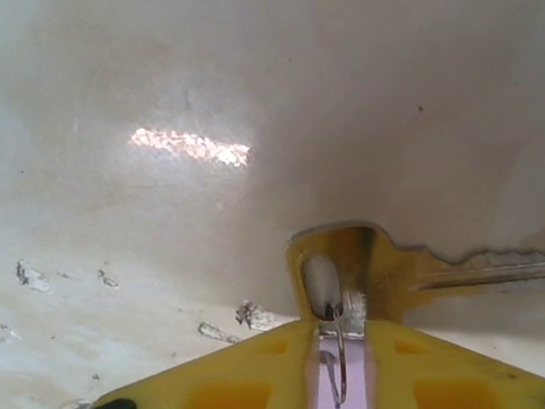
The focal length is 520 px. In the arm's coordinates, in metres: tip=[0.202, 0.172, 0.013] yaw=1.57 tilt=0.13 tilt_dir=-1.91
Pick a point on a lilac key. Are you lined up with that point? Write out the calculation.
Lilac key: pixel (484, 269)
Where the gripper would land: (346, 322)
Gap right in the picture ≈ 0.024 m
Gap up in the picture ≈ 0.013 m
Picture right, in the arm's axes = (cos(yaw), sin(yaw)) = (cos(1.57), sin(1.57)) = (0.001, 1.000)
Picture up, in the arm's axes = (-sin(yaw), cos(yaw)) = (-1.000, 0.001)
Move = gap right × picture right + gap up × picture up = 0.024 × (0.001, 1.000) + 0.013 × (-1.000, 0.001) = (-0.013, 0.024) m
Target = tip + move = (0.202, 0.172) + (-0.013, 0.024) = (0.189, 0.196) m
Length of the move = √((-0.013)² + 0.024²) = 0.027 m
Lined up (within 0.02 m)? 0.027 ≥ 0.02, so no
